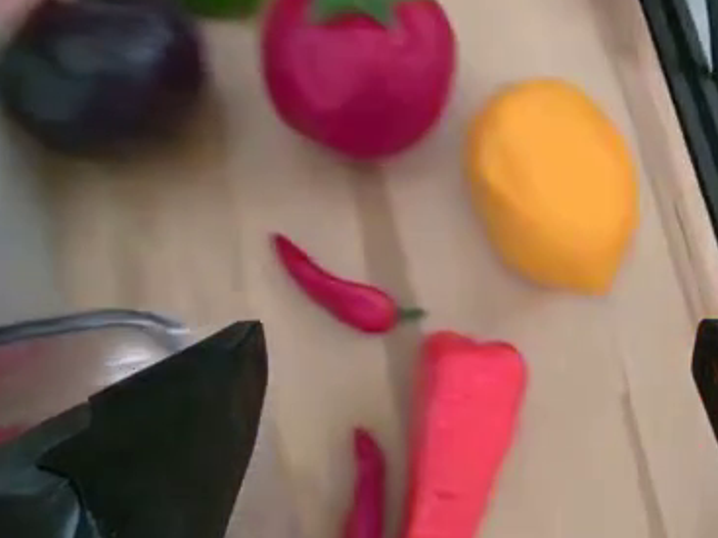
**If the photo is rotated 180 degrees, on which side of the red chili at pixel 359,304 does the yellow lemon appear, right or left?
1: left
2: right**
1

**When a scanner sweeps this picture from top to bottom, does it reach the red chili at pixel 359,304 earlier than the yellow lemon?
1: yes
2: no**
2

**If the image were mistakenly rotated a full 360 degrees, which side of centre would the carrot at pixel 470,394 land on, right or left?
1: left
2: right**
2

